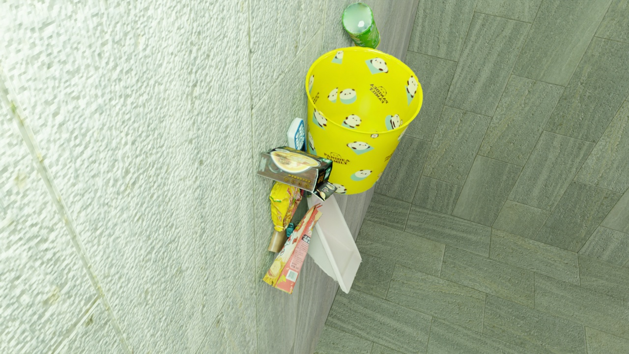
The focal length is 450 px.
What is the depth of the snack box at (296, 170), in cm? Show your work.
Opposite edges: (259, 158), (336, 188)
Real size ≈ 14.6 cm
Apparent size = sqrt((336 - 259)^2 + (188 - 158)^2) = 83 px
Distance from the camera = focal length * real size / apparent size = 450 * 14.6 / 83 = 79.2 cm
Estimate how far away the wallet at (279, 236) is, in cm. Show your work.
Opposite edges: (287, 223), (277, 252)
Real size ≈ 7.0 cm
Apparent size = sqrt((287 - 277)^2 + (252 - 223)^2) = 31 px
Distance from the camera = focal length * real size / apparent size = 450 * 7.0 / 31 = 101.6 cm
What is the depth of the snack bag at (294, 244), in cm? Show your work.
Opposite edges: (318, 203), (283, 291)
Real size ≈ 21.2 cm
Apparent size = sqrt((318 - 283)^2 + (291 - 203)^2) = 95 px
Distance from the camera = focal length * real size / apparent size = 450 * 21.2 / 95 = 100.4 cm
